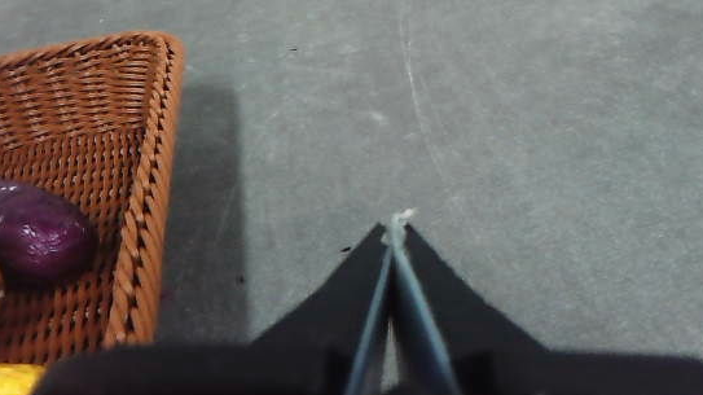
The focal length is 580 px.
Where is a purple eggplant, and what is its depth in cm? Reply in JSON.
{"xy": [26, 232], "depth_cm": 25.3}
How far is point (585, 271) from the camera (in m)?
0.27
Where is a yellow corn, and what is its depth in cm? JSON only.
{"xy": [5, 381], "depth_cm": 19.9}
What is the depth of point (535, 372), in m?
0.06
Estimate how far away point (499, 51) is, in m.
0.46
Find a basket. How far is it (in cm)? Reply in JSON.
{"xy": [92, 150], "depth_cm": 36.6}
